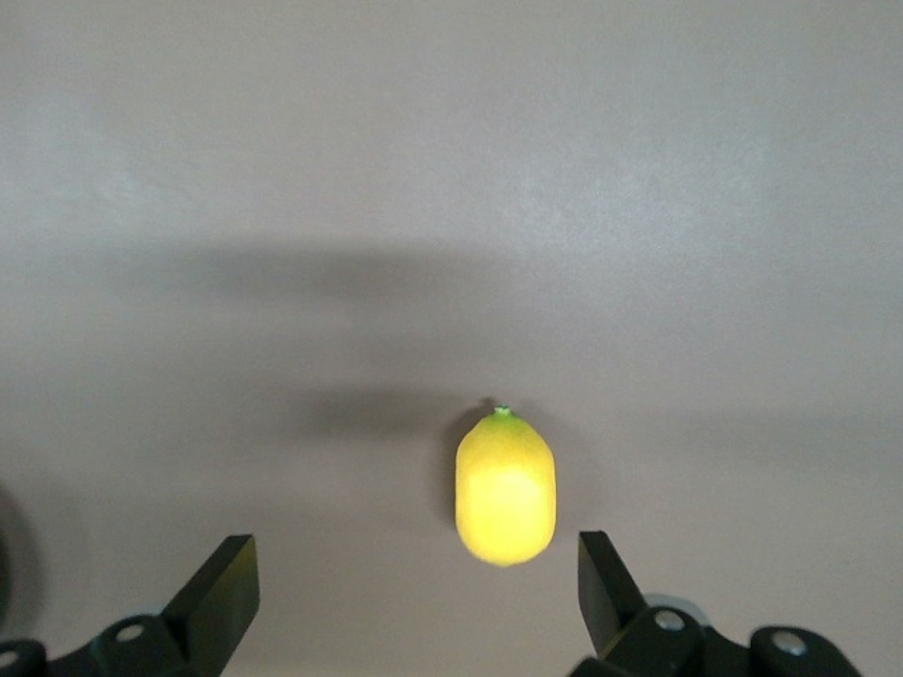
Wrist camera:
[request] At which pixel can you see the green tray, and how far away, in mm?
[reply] Not visible.
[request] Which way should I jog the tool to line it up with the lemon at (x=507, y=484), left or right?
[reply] Right.
